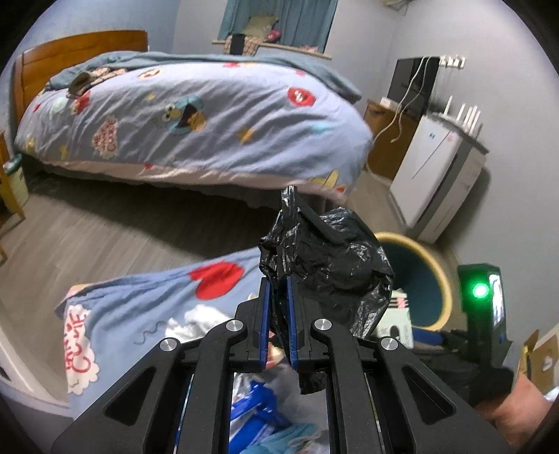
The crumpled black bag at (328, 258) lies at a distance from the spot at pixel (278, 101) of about 0.457 m.
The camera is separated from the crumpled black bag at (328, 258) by 0.146 m.
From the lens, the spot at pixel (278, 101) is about 0.456 m away.
